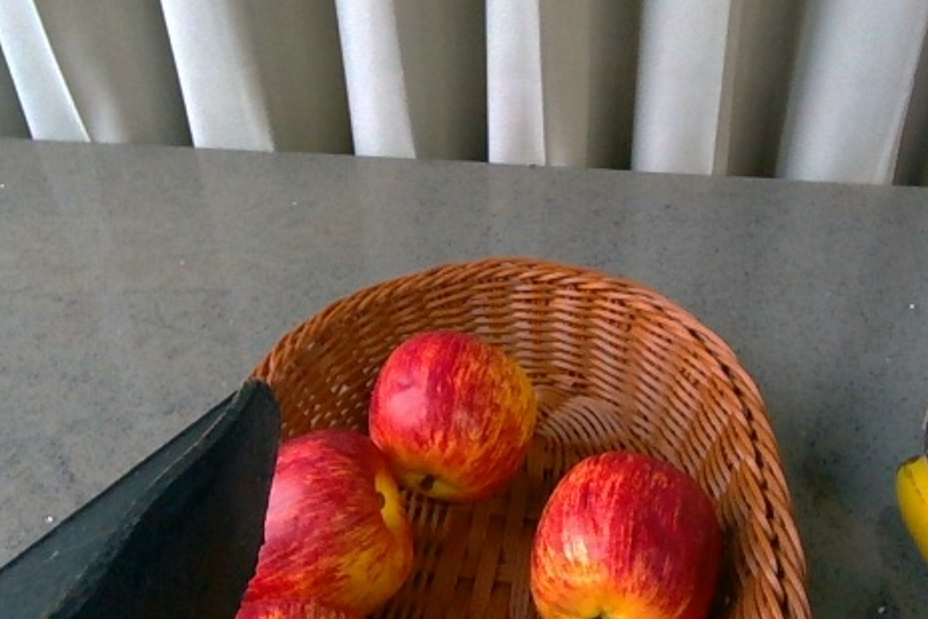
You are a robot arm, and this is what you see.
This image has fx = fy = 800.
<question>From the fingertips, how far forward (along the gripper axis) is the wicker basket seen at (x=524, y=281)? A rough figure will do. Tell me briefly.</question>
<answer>Roughly 291 mm ahead of the tips.</answer>
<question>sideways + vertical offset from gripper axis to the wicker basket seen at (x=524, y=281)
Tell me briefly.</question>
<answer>Shift 7 mm left and 168 mm down.</answer>
